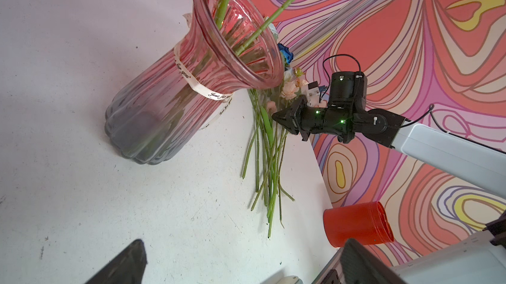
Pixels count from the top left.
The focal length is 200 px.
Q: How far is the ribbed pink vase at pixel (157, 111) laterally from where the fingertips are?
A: left: 0.086m
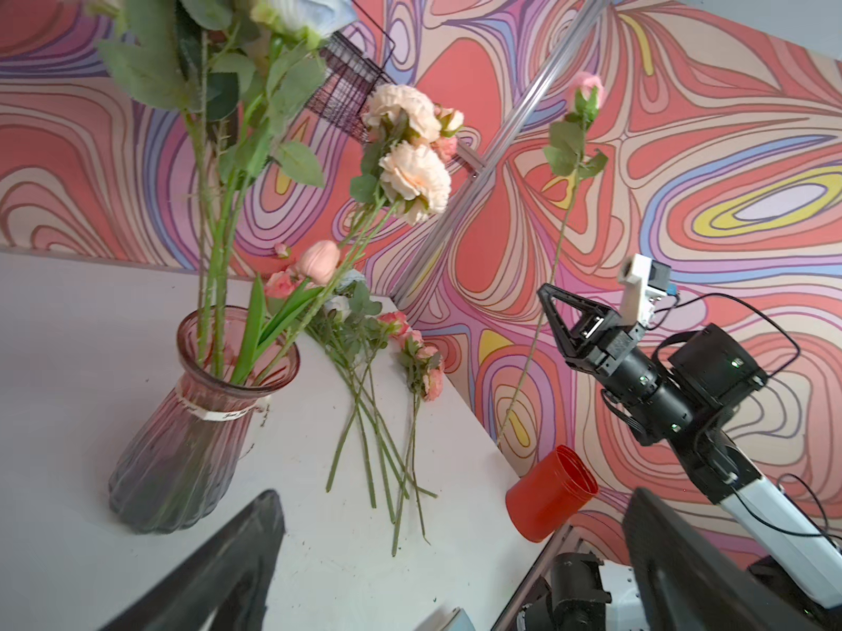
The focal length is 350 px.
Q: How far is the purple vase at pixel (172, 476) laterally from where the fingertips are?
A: left: 0.255m
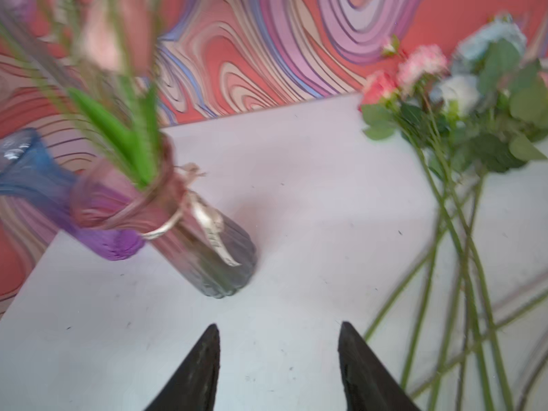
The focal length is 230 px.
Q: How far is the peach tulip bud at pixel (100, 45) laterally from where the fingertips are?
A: left: 0.098m
